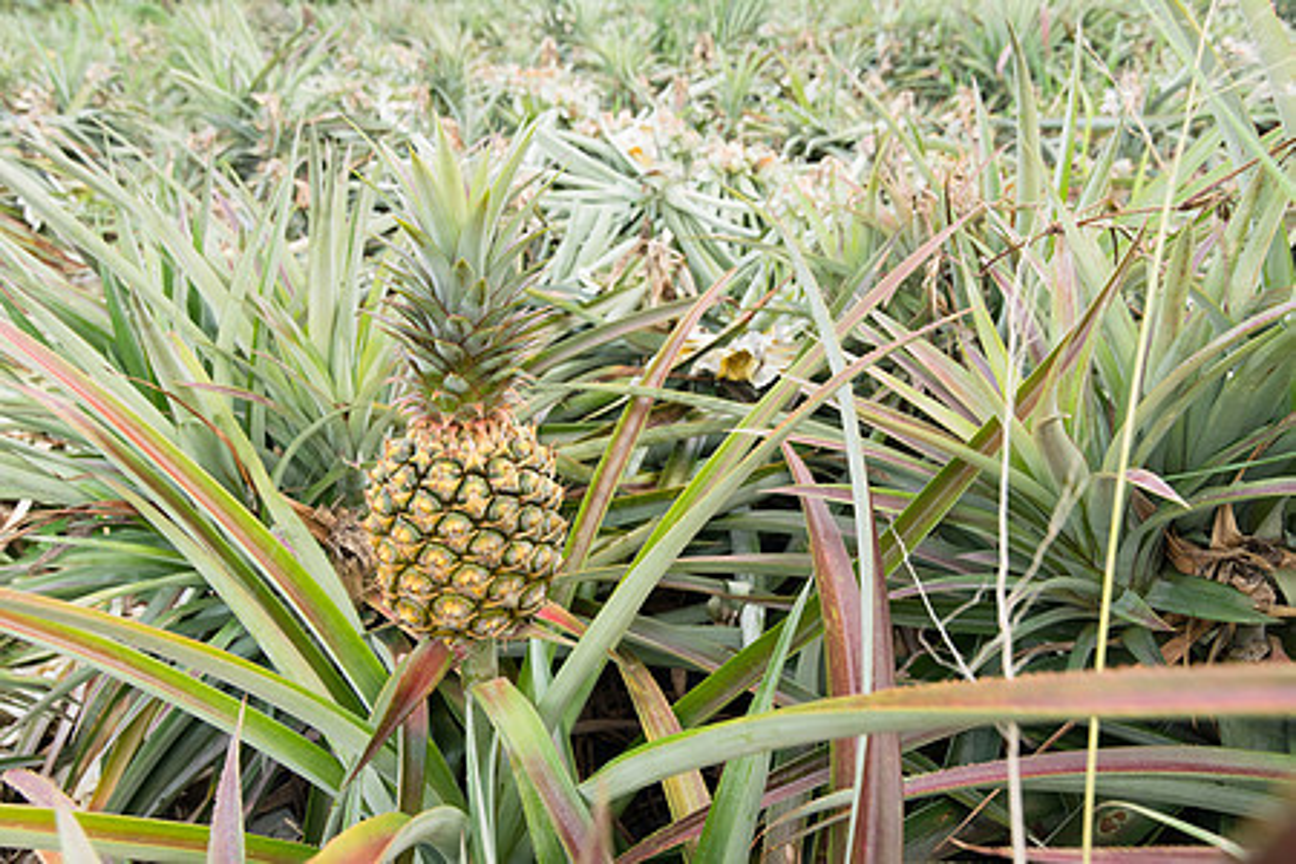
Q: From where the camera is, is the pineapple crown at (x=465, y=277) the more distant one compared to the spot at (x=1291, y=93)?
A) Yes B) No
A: B
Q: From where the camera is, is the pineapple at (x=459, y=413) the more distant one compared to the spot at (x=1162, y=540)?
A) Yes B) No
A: B
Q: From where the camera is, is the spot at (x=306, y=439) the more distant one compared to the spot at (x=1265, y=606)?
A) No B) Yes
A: B
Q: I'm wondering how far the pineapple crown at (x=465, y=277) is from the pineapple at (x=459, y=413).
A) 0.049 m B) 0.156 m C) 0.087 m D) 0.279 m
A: C
